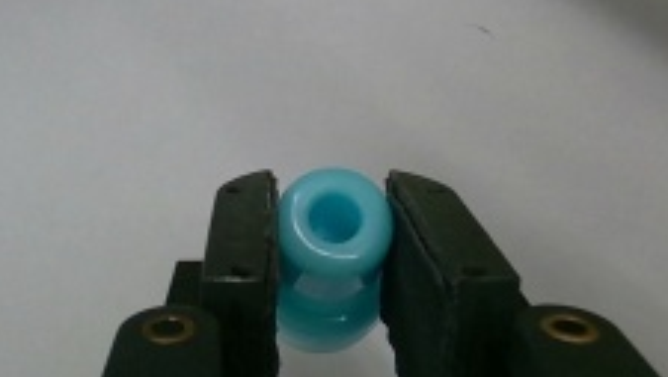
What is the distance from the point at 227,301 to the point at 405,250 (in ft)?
0.09

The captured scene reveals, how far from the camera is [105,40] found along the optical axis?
195 mm

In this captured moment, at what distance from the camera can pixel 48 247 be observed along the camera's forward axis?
0.16 m

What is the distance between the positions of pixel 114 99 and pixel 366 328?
121 millimetres

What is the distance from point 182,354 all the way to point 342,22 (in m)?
0.15

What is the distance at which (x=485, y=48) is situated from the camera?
18.8 centimetres

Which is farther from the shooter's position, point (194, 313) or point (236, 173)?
point (236, 173)

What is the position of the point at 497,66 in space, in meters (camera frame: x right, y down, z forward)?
(0.045, -0.034, 0.186)

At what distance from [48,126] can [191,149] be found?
0.04 meters

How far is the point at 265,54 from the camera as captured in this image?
0.625 feet

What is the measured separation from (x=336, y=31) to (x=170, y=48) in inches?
1.99

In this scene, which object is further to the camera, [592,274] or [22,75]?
[22,75]

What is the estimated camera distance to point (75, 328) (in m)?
0.15

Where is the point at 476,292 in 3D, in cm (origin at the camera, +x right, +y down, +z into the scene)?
(1.6, 1.1, 7.3)

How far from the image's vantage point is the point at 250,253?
78 millimetres

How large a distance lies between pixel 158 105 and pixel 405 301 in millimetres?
119

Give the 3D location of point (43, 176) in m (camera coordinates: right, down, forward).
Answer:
(-0.081, -0.003, 0.172)

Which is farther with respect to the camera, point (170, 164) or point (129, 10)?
point (129, 10)

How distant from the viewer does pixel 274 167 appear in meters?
0.17

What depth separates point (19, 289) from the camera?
0.514 feet

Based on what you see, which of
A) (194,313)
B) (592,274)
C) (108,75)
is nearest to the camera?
(194,313)

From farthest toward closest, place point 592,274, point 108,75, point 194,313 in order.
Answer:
1. point 108,75
2. point 592,274
3. point 194,313

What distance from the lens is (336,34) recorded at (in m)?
0.19
